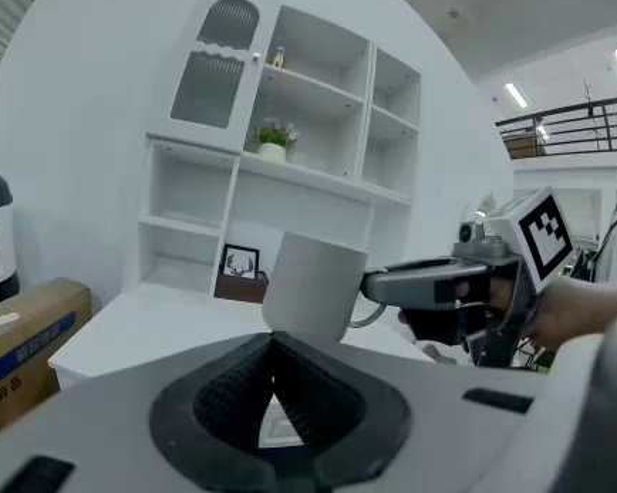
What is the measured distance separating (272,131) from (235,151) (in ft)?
0.744

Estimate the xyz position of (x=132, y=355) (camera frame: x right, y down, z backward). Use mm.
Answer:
(-345, 240, -329)

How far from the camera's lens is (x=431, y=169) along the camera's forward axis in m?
1.197

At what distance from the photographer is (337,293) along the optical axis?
18.8 cm

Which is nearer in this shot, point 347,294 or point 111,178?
point 347,294

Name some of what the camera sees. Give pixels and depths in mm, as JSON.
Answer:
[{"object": "cup", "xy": [313, 289], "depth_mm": 183}]

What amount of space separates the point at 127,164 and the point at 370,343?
114.2 centimetres

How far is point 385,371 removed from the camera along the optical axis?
0.076m

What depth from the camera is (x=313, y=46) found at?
71.3 cm

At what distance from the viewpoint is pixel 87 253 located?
0.614 meters

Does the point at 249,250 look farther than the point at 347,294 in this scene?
Yes

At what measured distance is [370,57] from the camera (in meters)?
0.676

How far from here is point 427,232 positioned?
1263 mm

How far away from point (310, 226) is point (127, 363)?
0.818m

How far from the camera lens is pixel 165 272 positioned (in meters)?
0.746

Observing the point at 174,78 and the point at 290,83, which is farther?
the point at 290,83

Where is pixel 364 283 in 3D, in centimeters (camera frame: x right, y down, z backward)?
(5.3, 3.5, -20.4)

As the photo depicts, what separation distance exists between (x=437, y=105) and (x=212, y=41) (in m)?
1.349
